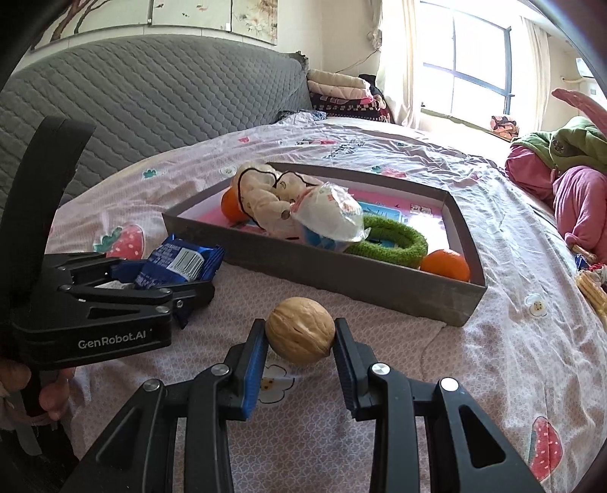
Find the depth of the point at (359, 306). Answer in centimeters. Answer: 15.8
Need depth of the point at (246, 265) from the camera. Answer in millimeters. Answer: 192
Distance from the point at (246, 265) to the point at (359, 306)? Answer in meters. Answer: 0.098
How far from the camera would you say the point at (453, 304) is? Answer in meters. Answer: 0.133
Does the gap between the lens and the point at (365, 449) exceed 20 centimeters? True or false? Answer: false
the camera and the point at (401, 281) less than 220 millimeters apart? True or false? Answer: true
